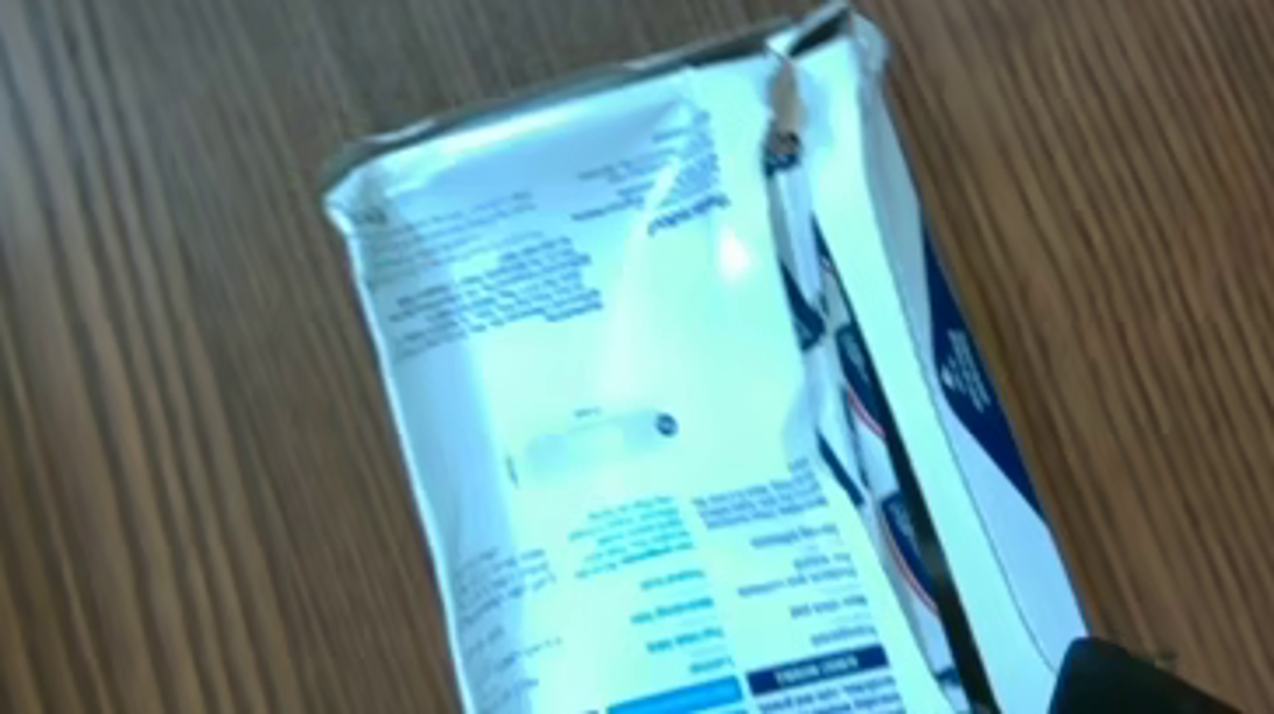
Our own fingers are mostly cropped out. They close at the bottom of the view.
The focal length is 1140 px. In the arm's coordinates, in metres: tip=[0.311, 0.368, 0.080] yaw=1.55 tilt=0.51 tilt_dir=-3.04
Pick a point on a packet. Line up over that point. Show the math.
Packet: at (687, 491)
Where the gripper would land: (533, 556)
Gap right in the picture ≈ 0.022 m
Gap up in the picture ≈ 0.009 m
Picture right, in the arm's axes = (cos(yaw), sin(yaw)) = (cos(1.55), sin(1.55)) = (0.021, 1.000)
Picture up, in the arm's axes = (-sin(yaw), cos(yaw)) = (-1.000, 0.021)
Move = gap right · picture right + gap up · picture up = 0.022 · (0.021, 1.000) + 0.009 · (-1.000, 0.021) = (-0.009, 0.022) m
Goal = tip + move = (0.311, 0.368) + (-0.009, 0.022) = (0.302, 0.390) m
Length of the move = √((-0.009)² + 0.022²) = 0.024 m
Lined up to begin with (within 0.02 m)? 0.024 ≥ 0.02, so no
